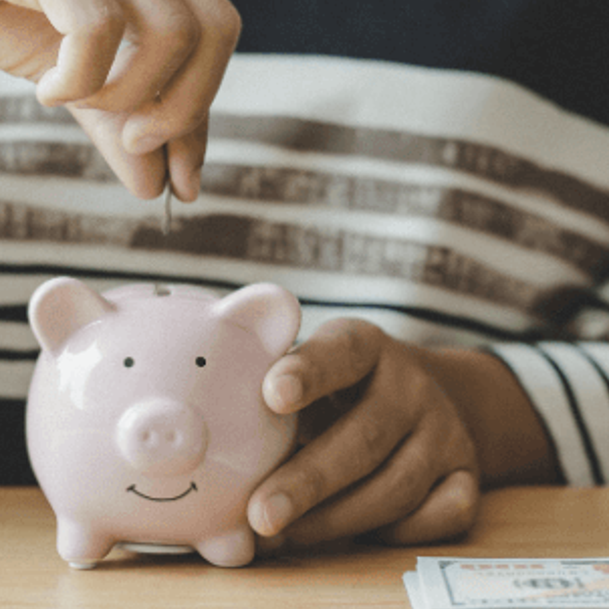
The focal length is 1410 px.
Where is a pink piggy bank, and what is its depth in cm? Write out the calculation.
Pixel: (156, 414)
Edge pixels: (132, 547), (178, 287)
Apparent size = √((178 − 132)² + (547 − 287)²) = 264 px
Real size ≈ 8.2 cm
Depth = focal length × real size ÷ apparent size = 1410 × 8.2 ÷ 264 = 43.8 cm
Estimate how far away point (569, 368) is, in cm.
62.1
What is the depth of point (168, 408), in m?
0.420
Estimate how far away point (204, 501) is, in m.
0.436
